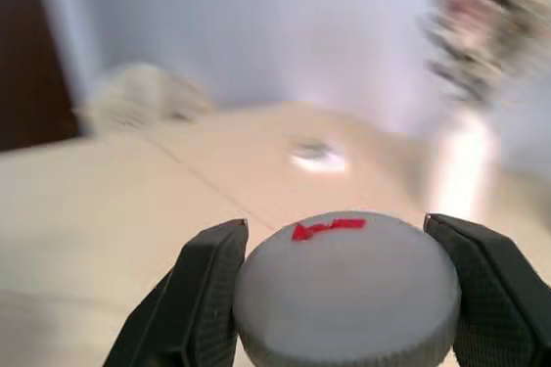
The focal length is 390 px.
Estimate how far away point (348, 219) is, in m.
0.096
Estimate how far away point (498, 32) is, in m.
0.328
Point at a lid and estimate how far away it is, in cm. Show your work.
Pixel: (346, 302)
Edge pixels: (234, 305), (459, 305)
Size in pixels = 459 - 234 = 225 px
Physical size ≈ 4.5 cm
Depth = focal length × physical size / size in pixels = 390 × 4.5 / 225 = 7.8 cm
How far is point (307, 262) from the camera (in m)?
0.083
